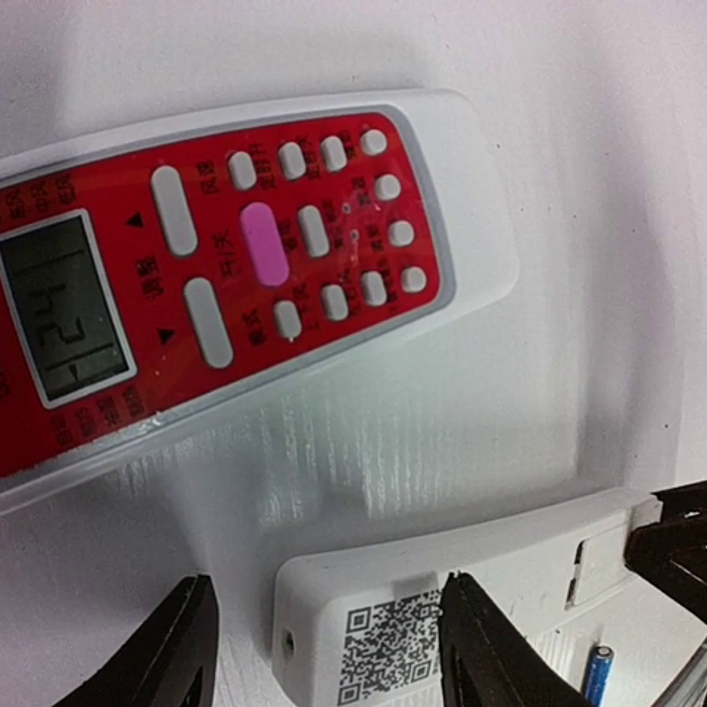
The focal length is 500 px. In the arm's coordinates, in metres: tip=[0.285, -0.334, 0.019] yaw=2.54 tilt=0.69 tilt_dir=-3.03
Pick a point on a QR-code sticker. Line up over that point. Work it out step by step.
QR-code sticker: at (391, 641)
Where the gripper would land: (325, 604)
Offset right in the image: about 0.012 m
Offset up in the image: about -0.010 m
Image right, in the arm's axes = (cos(yaw), sin(yaw)) = (cos(2.54), sin(2.54)) = (-0.824, 0.566)
Image up, in the arm's axes = (-sin(yaw), cos(yaw)) = (-0.566, -0.824)
Move = offset right * image right + offset up * image up = 0.012 * (-0.824, 0.566) + (-0.010) * (-0.566, -0.824) = (-0.004, 0.015) m
Target = tip + move = (0.285, -0.334) + (-0.004, 0.015) = (0.281, -0.319) m
Distance to move = sqrt((-0.004)^2 + 0.015^2) = 0.016 m
Already lined up (within 0.02 m)? 0.016 < 0.02, so yes
